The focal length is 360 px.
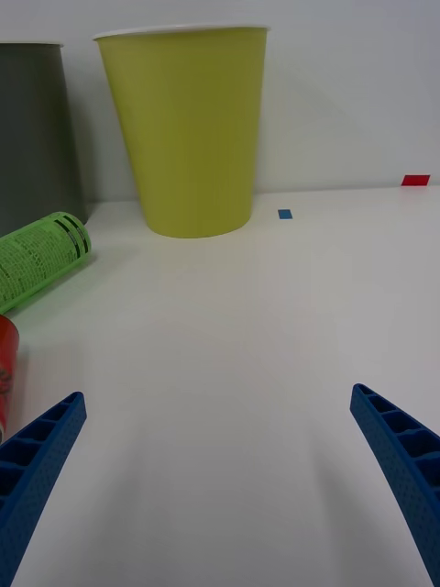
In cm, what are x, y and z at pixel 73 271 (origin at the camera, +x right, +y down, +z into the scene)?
(-17.1, -2.8, 42.4)

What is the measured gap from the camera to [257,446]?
8.69 inches

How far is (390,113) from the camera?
0.562 metres

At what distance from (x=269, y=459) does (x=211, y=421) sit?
45mm

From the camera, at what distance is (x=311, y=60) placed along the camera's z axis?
52.2 cm

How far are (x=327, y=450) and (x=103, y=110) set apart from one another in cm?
56.7

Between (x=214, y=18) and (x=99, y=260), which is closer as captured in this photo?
(x=99, y=260)

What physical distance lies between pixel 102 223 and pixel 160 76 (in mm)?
247

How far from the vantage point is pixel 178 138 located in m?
0.406

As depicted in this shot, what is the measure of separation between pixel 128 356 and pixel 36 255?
154mm

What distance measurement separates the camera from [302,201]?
581 millimetres

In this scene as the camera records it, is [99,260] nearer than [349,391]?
No

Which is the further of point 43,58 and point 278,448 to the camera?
point 43,58

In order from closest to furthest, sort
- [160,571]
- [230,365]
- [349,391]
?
[160,571] < [349,391] < [230,365]

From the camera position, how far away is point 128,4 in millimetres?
484

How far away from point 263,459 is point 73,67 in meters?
0.584

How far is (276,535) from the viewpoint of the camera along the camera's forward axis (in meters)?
0.179

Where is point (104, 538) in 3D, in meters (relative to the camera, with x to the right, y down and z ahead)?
(-0.058, 0.125, 0.181)

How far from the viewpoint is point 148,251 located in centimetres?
45.7

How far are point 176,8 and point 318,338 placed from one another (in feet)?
1.599

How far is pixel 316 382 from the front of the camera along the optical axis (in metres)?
0.262

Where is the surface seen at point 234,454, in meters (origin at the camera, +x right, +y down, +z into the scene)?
(0.009, 0.097, 0.217)

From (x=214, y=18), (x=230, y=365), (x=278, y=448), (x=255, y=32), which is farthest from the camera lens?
(x=214, y=18)
